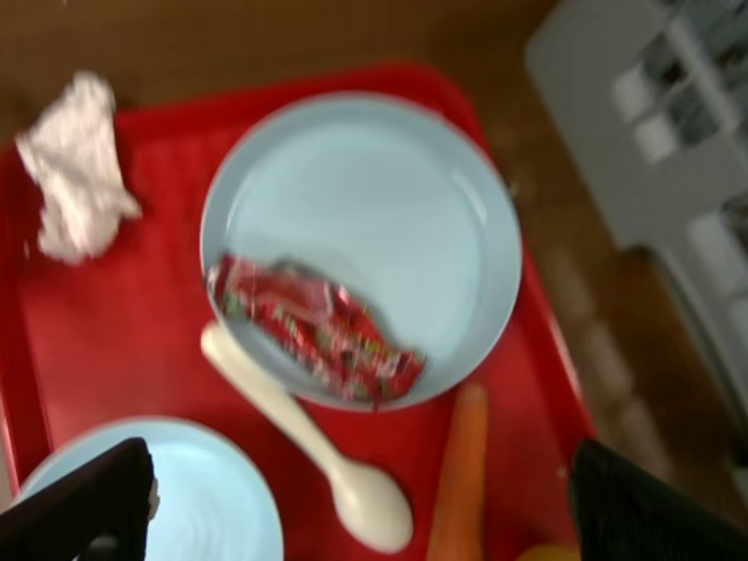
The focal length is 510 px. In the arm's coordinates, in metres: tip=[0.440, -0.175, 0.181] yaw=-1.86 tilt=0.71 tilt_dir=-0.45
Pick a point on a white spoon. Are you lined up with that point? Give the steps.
White spoon: at (318, 448)
Going straight down, the gripper lands at: (313, 426)
Gap right in the image ~ 0.002 m
Gap up in the image ~ -0.011 m
Image right, in the arm's axes = (cos(yaw), sin(yaw)) = (cos(-1.86), sin(-1.86)) = (-0.285, -0.958)
Image up, in the arm's axes = (-sin(yaw), cos(yaw)) = (0.958, -0.285)
Move = gap right * image right + gap up * image up = 0.002 * (-0.285, -0.958) + (-0.011) * (0.958, -0.285) = (-0.011, 0.001) m
Target = tip + move = (0.440, -0.175) + (-0.011, 0.001) = (0.429, -0.174) m
Distance to move = sqrt((-0.011)**2 + 0.001**2) = 0.011 m
Lined up (within 0.02 m)? 0.011 < 0.02, so yes
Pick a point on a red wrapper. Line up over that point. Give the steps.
Red wrapper: at (315, 327)
Going straight down, the gripper lands at: (313, 426)
Gap right in the image ~ -0.001 m
Gap up in the image ~ 0.054 m
Image right, in the arm's axes = (cos(yaw), sin(yaw)) = (cos(-1.86), sin(-1.86)) = (-0.285, -0.958)
Image up, in the arm's axes = (-sin(yaw), cos(yaw)) = (0.958, -0.285)
Move = gap right * image right + gap up * image up = -0.001 * (-0.285, -0.958) + 0.054 * (0.958, -0.285) = (0.052, -0.014) m
Target = tip + move = (0.440, -0.175) + (0.052, -0.014) = (0.492, -0.189) m
Distance to move = sqrt(0.052**2 + (-0.014)**2) = 0.054 m
Already lined up (within 0.02 m)? 0.054 >= 0.02, so no
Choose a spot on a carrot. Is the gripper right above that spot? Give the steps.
Carrot: at (456, 480)
Going straight down, the gripper lands at: (313, 426)
Gap right in the image ~ 0.076 m
Gap up in the image ~ -0.027 m
Image right, in the arm's axes = (cos(yaw), sin(yaw)) = (cos(-1.86), sin(-1.86)) = (-0.285, -0.958)
Image up, in the arm's axes = (-sin(yaw), cos(yaw)) = (0.958, -0.285)
Move = gap right * image right + gap up * image up = 0.076 * (-0.285, -0.958) + (-0.027) * (0.958, -0.285) = (-0.048, -0.065) m
Target = tip + move = (0.440, -0.175) + (-0.048, -0.065) = (0.392, -0.240) m
Distance to move = sqrt((-0.048)**2 + (-0.065)**2) = 0.081 m
Lined up (within 0.02 m)? 0.081 >= 0.02, so no
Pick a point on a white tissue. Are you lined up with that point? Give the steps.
White tissue: at (79, 165)
Going straight down, the gripper lands at: (313, 426)
Gap right in the image ~ -0.133 m
Gap up in the image ~ 0.136 m
Image right, in the arm's axes = (cos(yaw), sin(yaw)) = (cos(-1.86), sin(-1.86)) = (-0.285, -0.958)
Image up, in the arm's axes = (-sin(yaw), cos(yaw)) = (0.958, -0.285)
Move = gap right * image right + gap up * image up = -0.133 * (-0.285, -0.958) + 0.136 * (0.958, -0.285) = (0.168, 0.089) m
Target = tip + move = (0.440, -0.175) + (0.168, 0.089) = (0.608, -0.086) m
Distance to move = sqrt(0.168**2 + 0.089**2) = 0.190 m
Lined up (within 0.02 m)? 0.190 >= 0.02, so no
